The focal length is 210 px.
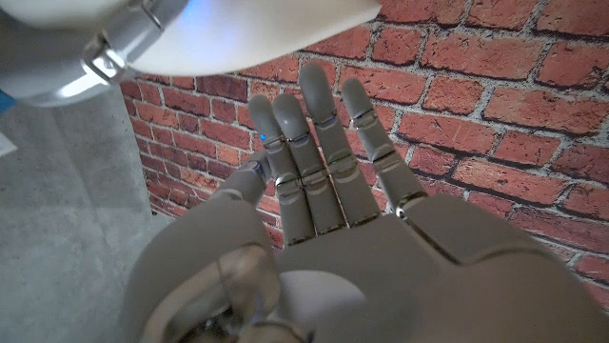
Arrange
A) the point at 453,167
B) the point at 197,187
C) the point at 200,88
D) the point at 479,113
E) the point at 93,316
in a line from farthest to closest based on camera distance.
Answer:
the point at 93,316
the point at 197,187
the point at 200,88
the point at 453,167
the point at 479,113

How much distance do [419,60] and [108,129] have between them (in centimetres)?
108.6

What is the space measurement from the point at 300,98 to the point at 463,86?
0.348 metres

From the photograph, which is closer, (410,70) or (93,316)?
(410,70)

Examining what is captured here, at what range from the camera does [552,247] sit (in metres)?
0.477

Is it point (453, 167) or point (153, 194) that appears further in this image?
point (153, 194)

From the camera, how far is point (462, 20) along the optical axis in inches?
15.05

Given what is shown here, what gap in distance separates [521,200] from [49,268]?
57.56 inches

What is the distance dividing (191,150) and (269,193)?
0.332 meters

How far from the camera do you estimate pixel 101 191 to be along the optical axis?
0.871 m

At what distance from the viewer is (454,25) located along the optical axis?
1.275 feet

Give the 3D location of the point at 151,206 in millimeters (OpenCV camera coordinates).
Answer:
(-733, 132, 1049)

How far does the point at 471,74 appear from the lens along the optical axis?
407 mm

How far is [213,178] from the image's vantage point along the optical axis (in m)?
0.795

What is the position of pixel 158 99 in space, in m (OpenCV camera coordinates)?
(-0.487, -0.246, 0.730)

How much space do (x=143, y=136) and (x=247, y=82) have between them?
0.556 metres

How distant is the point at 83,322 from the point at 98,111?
2.782 ft

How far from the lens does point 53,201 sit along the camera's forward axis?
74.5cm

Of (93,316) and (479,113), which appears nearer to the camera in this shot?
(479,113)

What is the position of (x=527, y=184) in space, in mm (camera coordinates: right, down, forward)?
(478, 14, 445)

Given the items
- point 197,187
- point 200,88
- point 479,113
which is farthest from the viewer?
point 197,187

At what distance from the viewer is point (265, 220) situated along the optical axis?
2.598ft

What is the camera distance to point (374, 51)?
448 millimetres
